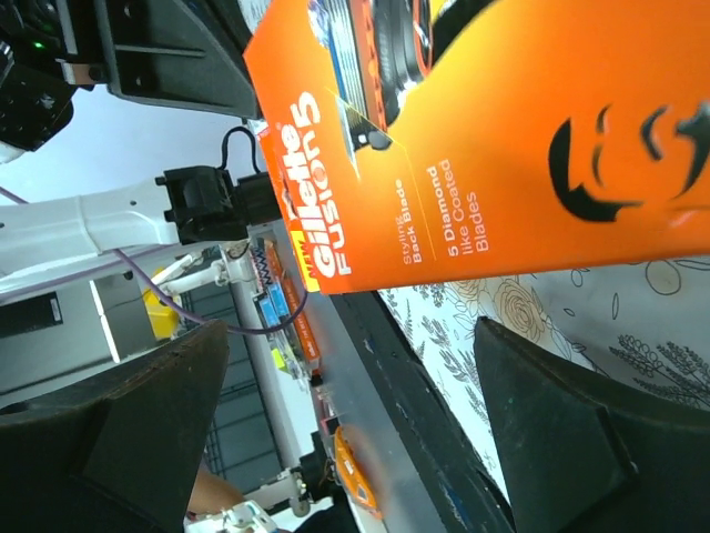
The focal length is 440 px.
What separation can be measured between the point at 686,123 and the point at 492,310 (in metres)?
0.13

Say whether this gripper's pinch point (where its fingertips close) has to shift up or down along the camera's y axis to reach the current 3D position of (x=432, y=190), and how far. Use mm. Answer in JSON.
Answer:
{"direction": "up", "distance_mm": 39}

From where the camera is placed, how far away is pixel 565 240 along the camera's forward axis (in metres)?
0.08

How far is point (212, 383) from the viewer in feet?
0.42

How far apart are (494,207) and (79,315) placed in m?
1.16

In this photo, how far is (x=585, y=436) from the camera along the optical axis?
0.08 meters

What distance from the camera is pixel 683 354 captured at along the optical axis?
0.350 feet

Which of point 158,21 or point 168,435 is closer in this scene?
point 168,435

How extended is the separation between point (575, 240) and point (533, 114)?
0.03m

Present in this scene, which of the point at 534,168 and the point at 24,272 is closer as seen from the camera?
the point at 534,168

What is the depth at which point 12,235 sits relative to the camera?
0.42m

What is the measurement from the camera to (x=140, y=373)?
0.09m

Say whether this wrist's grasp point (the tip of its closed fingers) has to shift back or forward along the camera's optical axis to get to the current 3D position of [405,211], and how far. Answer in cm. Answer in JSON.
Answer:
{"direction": "back", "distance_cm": 2.9}

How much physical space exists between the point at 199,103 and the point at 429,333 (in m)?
0.17

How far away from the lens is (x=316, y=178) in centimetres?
15.5

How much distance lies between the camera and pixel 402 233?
0.410 feet

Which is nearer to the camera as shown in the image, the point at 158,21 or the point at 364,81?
the point at 364,81

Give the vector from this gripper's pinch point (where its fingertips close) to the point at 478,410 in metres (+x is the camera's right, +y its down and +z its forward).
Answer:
(0.065, 0.053, 0.077)

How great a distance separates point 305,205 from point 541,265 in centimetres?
10.0

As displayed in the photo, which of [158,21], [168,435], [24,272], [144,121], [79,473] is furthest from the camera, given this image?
[144,121]

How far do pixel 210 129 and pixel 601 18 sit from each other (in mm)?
800

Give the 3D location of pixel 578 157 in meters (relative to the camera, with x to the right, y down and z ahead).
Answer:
(0.039, -0.020, 0.077)

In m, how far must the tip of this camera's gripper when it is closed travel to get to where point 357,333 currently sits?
0.30

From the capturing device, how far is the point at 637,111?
0.221 feet

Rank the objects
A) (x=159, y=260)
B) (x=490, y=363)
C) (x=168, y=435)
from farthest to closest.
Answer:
(x=159, y=260)
(x=490, y=363)
(x=168, y=435)

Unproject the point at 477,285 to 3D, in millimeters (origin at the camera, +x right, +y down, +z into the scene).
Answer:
(54, 6, 191)

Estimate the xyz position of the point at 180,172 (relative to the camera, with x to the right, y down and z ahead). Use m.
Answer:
(-0.198, -0.112, 0.491)
